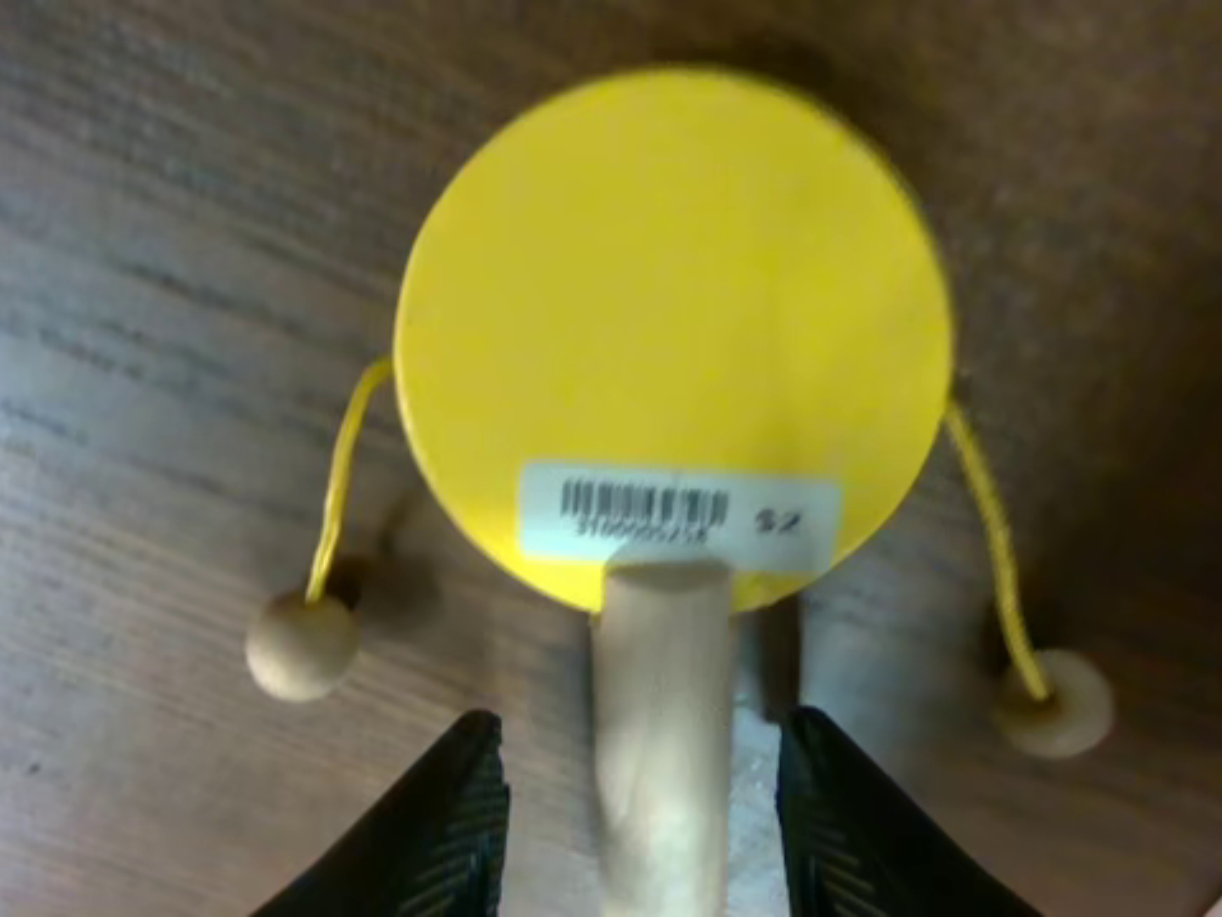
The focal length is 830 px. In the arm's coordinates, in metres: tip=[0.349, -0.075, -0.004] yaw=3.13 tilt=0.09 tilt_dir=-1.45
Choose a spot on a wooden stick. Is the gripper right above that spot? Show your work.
Wooden stick: at (660, 658)
Where the gripper would land: (641, 752)
Error right in the picture ≈ 0.002 m
Error up in the picture ≈ 0.021 m
Picture right, in the arm's axes = (cos(yaw), sin(yaw)) = (cos(3.13), sin(3.13)) = (-1.000, 0.012)
Picture up, in the arm's axes = (-sin(yaw), cos(yaw)) = (-0.012, -1.000)
Move = error right × picture right + error up × picture up = 0.002 × (-1.000, 0.012) + 0.021 × (-0.012, -1.000) = (-0.002, -0.021) m
Target = tip + move = (0.349, -0.075) + (-0.002, -0.021) = (0.347, -0.096) m
Length of the move = √((-0.002)² + (-0.021)²) = 0.021 m
Lined up (within 0.02 m)? 0.021 ≥ 0.02, so no
